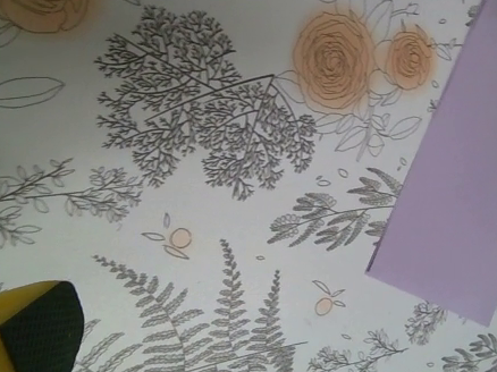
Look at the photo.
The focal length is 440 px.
In a straight line, how far is the paper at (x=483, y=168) from the fingertips? Roughly is fine. Reply in plain English.
Answer: The gap is 18 centimetres.
